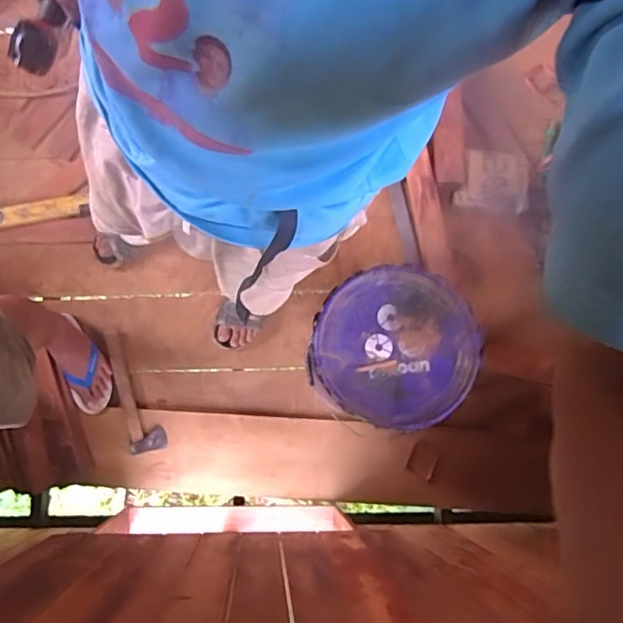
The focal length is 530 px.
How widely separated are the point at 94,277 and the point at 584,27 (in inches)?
53.03

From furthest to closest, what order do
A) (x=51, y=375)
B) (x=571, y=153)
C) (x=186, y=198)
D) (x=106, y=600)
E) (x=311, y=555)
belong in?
(x=51, y=375)
(x=311, y=555)
(x=106, y=600)
(x=186, y=198)
(x=571, y=153)

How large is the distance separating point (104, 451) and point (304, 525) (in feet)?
1.676

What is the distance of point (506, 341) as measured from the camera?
140.1 centimetres

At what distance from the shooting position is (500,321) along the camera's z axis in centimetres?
142.0

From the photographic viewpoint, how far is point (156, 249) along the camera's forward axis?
4.616ft

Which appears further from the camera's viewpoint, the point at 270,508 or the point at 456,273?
the point at 456,273

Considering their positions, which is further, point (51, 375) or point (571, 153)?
point (51, 375)

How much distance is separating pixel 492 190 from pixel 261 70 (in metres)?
1.245

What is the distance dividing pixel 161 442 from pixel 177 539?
0.443 metres

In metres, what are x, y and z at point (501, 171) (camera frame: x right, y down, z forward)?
(0.476, -0.357, 1.434)

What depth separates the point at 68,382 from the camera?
1266 mm

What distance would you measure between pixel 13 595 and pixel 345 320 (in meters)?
0.680

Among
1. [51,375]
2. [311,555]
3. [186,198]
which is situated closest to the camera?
[186,198]

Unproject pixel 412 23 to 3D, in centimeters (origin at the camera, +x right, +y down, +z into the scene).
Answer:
(3.9, -11.5, 22.0)

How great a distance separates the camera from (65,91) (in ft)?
4.638

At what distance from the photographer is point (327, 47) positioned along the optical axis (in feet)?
0.804

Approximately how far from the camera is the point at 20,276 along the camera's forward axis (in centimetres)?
134.1

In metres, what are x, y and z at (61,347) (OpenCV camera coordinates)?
(-0.635, 0.091, 1.285)

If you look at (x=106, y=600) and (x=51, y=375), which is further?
(x=51, y=375)

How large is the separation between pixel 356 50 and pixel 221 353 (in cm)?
119.4

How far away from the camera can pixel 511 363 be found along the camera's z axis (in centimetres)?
138.2

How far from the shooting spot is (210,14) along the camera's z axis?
0.840 feet
